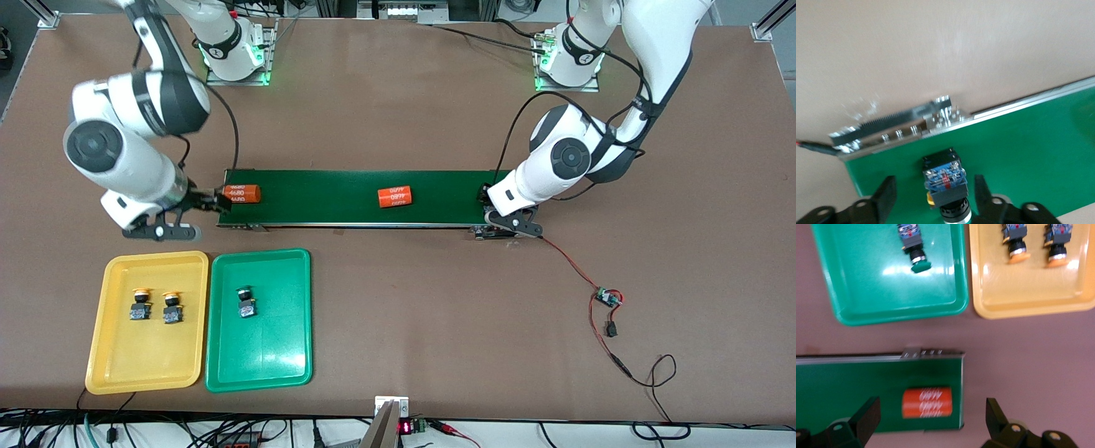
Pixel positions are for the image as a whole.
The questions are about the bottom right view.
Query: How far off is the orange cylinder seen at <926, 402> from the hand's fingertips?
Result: around 0.162 metres
